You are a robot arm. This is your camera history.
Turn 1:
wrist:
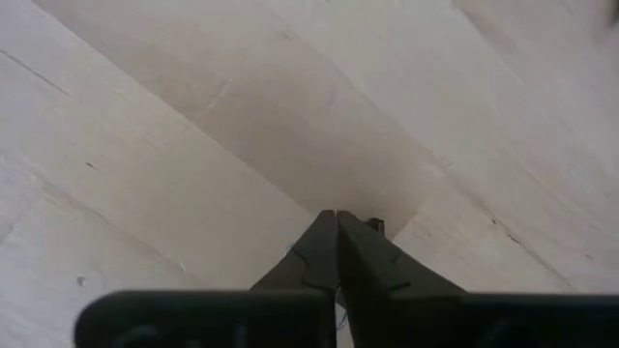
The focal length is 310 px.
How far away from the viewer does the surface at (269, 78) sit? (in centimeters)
It's about 11.0 centimetres away.
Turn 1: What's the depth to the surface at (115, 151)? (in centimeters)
The depth is 10.9 centimetres.
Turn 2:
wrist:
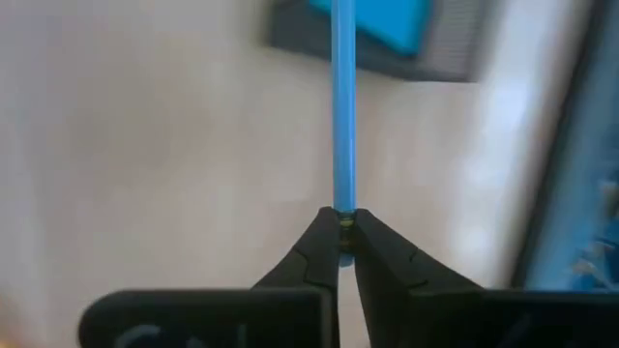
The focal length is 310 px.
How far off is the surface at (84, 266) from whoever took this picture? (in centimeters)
Roughly 15.2 centimetres from the viewpoint.
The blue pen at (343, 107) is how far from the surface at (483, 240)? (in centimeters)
It's about 26.2 centimetres.
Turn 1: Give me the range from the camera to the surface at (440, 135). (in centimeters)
That's 12.1 centimetres.
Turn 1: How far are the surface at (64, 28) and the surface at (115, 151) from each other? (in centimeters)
Around 4.2 centimetres, point to point.
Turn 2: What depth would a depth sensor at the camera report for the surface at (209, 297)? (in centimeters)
It's roughly 3.3 centimetres from the lens.
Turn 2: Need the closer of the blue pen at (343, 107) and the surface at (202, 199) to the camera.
The blue pen at (343, 107) sits closer.
